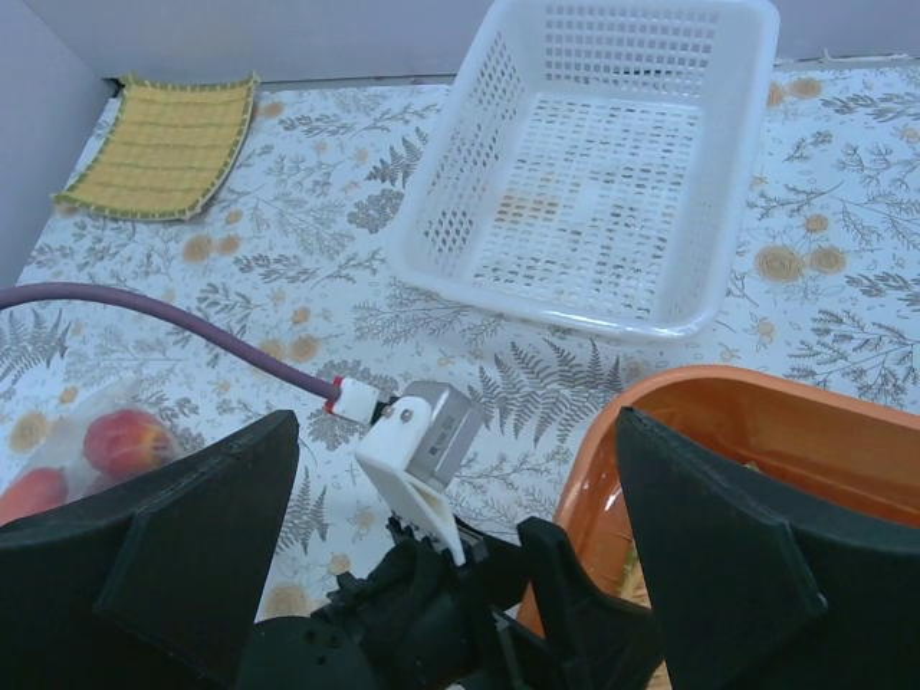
| the orange bin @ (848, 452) distance (gripper tips) (cm) | 29.5 |
